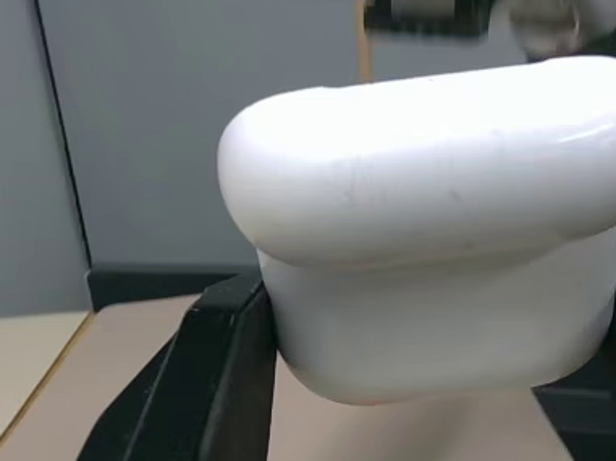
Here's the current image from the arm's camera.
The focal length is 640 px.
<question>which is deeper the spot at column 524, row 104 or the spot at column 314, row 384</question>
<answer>the spot at column 314, row 384</answer>
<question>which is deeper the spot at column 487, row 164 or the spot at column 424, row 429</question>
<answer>the spot at column 424, row 429</answer>
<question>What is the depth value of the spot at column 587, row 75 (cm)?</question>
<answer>~7.1 cm</answer>
